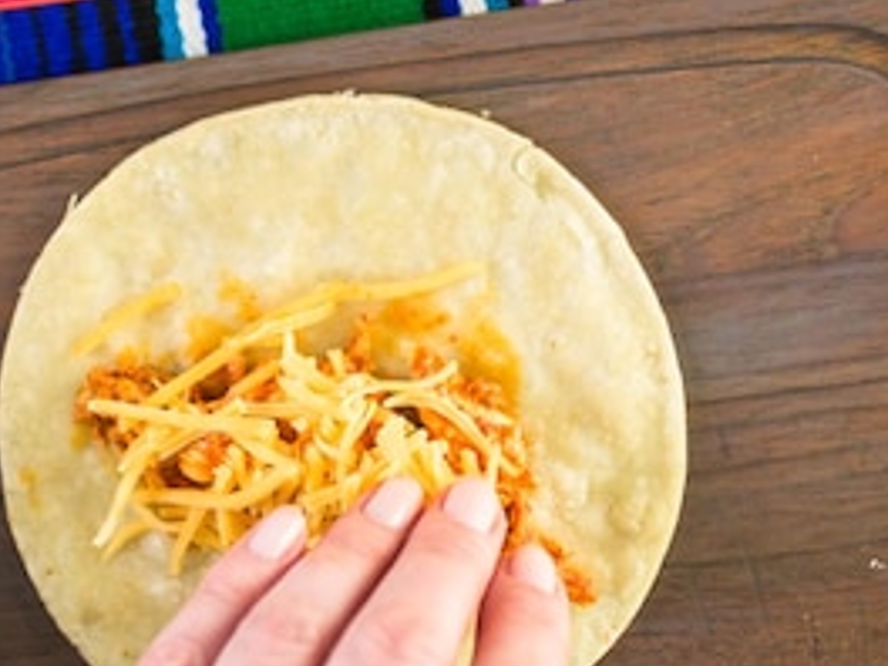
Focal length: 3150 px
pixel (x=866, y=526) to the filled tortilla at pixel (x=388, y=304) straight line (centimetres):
12.0
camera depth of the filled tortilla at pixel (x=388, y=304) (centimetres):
70.4
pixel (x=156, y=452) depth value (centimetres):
67.9
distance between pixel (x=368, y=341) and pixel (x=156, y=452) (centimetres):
5.5
